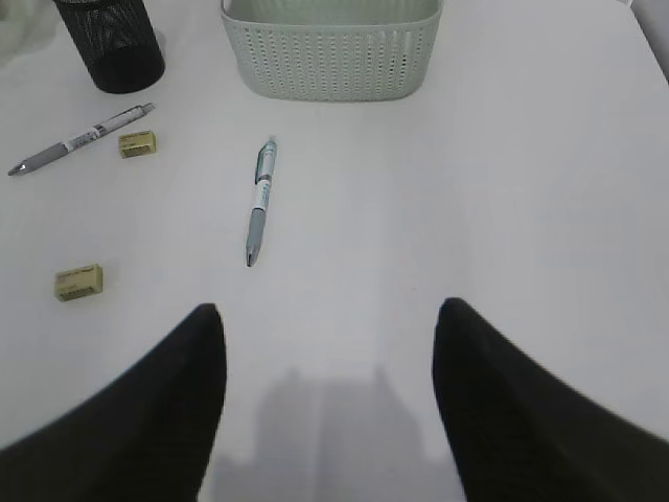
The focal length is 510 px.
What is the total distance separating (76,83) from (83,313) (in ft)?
0.953

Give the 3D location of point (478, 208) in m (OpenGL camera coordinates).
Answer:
(0.117, 0.019, -0.425)

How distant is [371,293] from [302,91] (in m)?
0.233

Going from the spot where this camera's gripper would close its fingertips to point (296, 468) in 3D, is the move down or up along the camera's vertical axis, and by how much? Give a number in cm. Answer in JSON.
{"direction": "down", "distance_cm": 11.7}

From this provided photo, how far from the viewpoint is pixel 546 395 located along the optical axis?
0.080 m

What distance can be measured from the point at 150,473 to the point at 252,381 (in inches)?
10.95

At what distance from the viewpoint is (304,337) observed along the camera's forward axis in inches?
14.22

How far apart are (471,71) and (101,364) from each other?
0.435 metres

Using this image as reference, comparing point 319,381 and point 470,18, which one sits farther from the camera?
point 470,18

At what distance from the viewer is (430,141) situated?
1.560 feet

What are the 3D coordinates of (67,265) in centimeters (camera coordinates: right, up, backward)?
(-21.3, -2.7, -40.9)

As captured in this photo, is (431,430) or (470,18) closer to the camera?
(431,430)

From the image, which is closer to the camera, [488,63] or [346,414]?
[346,414]

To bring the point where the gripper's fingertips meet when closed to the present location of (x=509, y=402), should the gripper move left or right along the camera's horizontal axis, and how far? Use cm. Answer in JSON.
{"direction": "right", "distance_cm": 2.7}

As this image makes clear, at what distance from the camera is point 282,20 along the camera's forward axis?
586 mm

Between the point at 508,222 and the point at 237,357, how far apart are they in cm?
23.5

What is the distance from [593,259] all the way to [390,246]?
0.499 feet

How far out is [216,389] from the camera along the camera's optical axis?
111 mm

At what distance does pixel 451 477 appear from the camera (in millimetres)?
304

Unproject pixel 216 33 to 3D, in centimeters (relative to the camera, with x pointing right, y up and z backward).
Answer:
(-13.8, 22.8, -59.6)

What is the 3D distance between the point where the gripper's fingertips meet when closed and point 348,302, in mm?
257

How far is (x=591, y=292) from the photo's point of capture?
374mm

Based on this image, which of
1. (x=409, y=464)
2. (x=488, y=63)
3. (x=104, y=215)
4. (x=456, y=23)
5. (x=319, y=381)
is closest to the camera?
(x=409, y=464)

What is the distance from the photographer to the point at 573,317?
14.26 inches

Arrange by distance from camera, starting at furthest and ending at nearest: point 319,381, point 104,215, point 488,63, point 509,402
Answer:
1. point 488,63
2. point 104,215
3. point 319,381
4. point 509,402

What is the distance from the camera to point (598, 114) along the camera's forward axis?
1.597ft

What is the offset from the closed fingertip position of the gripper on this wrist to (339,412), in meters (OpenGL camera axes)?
(0.003, -0.090, -0.208)
